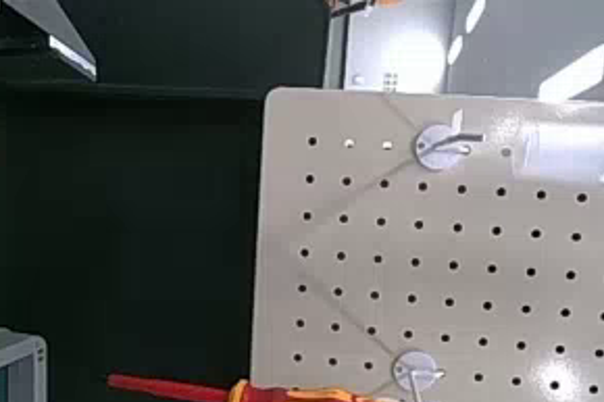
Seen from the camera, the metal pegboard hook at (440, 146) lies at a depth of 34 cm.
